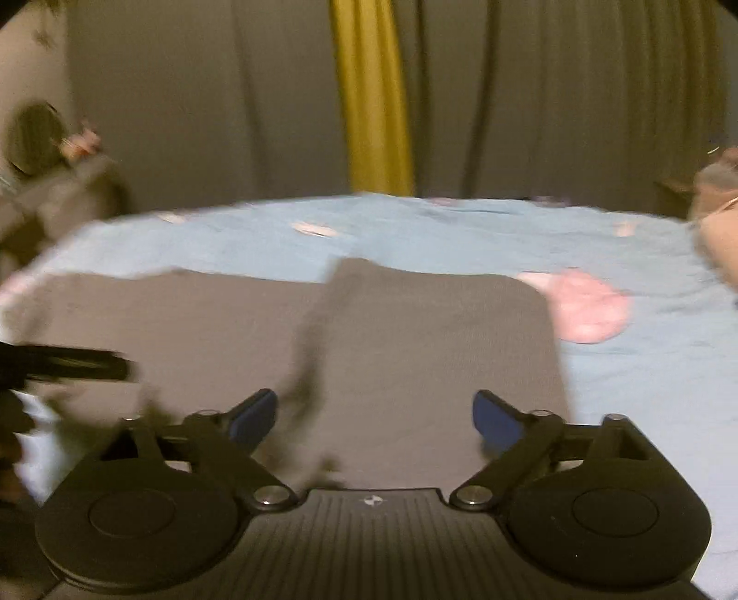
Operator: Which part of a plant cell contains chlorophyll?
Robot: The chloroplast
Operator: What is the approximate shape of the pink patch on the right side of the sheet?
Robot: Roughly round
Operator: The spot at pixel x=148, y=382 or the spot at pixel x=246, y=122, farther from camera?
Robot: The spot at pixel x=246, y=122
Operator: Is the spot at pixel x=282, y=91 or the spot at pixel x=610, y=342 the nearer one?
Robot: The spot at pixel x=610, y=342
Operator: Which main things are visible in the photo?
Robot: Curtains, a light blue sheet, greyish-brown fabric and a gripper
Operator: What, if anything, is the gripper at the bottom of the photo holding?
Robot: The gripper does not appear to be holding anything.
